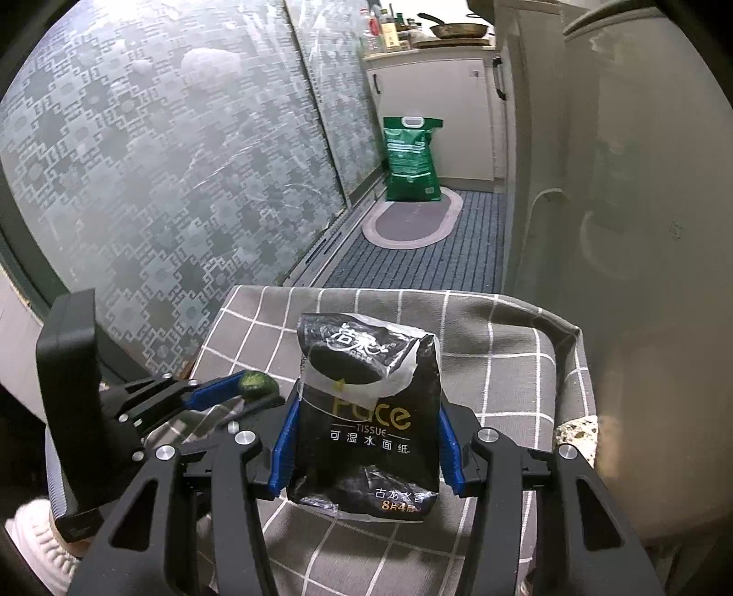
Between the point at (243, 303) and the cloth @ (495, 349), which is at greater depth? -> The point at (243, 303)
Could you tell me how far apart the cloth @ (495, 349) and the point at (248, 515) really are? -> 164 millimetres
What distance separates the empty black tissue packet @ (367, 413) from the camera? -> 91 millimetres
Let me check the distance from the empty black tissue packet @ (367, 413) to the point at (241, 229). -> 682 millimetres
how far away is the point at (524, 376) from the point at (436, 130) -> 1285 millimetres
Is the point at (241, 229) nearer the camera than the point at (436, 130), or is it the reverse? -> The point at (241, 229)
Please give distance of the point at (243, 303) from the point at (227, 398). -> 98 millimetres
